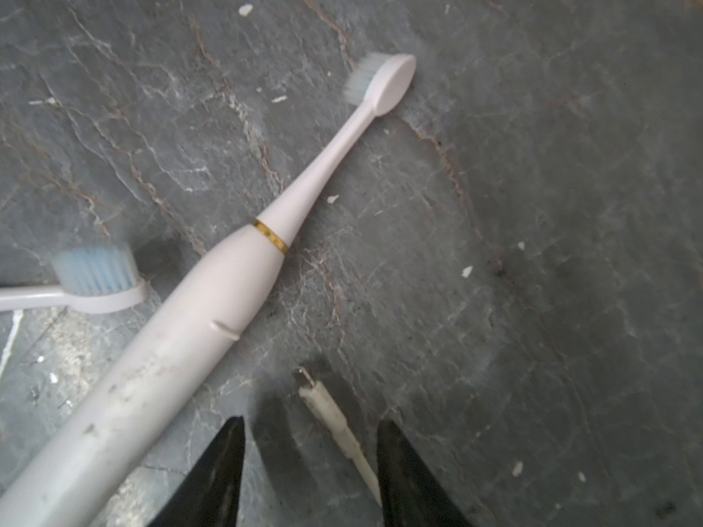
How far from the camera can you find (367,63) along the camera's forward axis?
0.112 meters

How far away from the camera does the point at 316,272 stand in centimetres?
10.5

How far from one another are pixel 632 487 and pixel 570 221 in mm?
101

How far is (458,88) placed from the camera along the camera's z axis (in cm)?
12.0

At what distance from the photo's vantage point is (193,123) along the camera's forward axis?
0.321 feet

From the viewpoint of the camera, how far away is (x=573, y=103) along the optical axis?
0.131m

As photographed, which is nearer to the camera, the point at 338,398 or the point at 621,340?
the point at 338,398

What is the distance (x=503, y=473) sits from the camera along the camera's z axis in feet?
0.391

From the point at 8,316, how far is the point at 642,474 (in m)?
0.239

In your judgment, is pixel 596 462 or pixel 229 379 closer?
pixel 229 379

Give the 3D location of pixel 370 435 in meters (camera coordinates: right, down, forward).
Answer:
(0.006, 0.058, 0.108)

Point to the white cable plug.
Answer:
[330,417]

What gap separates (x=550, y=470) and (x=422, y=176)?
0.116 metres

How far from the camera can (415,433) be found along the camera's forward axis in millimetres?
112

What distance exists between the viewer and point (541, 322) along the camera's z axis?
0.409ft

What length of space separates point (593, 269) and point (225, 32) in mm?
164

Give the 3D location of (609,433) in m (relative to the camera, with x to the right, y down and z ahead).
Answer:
(0.100, 0.062, 0.130)
